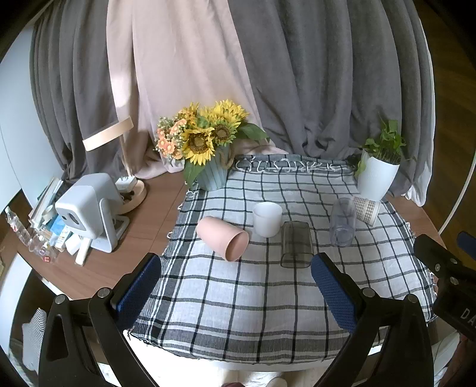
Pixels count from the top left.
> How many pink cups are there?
Just one
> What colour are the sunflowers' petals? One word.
Yellow
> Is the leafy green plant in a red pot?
No, the pot is white
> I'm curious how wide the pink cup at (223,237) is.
~2.6 inches
